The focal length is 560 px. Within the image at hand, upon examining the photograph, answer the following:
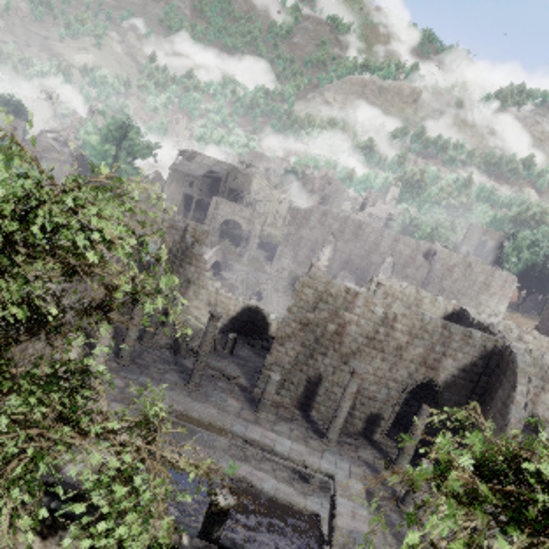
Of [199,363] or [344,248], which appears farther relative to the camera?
[344,248]

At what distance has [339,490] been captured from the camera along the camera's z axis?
2102 centimetres

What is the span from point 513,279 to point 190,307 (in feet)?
164

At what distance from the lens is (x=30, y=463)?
18.2 feet

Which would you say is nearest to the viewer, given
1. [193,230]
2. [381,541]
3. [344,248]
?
[381,541]

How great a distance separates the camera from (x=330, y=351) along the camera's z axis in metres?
27.9

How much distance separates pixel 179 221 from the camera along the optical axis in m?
38.4

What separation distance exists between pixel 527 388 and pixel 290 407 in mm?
11271

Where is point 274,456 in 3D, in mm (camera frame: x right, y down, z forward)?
(-18, 7676, 22726)

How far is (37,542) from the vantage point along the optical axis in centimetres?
880

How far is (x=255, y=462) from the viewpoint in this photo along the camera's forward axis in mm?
22059

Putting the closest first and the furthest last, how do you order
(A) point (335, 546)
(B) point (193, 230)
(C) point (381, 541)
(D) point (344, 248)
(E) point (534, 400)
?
(A) point (335, 546), (C) point (381, 541), (E) point (534, 400), (B) point (193, 230), (D) point (344, 248)

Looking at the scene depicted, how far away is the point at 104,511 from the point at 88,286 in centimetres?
2200

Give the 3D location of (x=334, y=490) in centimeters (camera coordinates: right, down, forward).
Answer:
(232, 850, 2116)

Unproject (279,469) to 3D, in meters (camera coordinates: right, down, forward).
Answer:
(0.20, 8.02, 22.21)

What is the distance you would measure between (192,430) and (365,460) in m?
8.35

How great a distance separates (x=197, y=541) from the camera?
9.16 meters

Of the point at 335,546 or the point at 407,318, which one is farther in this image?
the point at 407,318

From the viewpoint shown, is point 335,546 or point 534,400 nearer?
point 335,546

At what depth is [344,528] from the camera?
727 inches

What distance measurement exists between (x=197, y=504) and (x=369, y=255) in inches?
2386

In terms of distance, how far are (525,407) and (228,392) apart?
13.5 metres

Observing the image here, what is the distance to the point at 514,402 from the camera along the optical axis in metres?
22.7
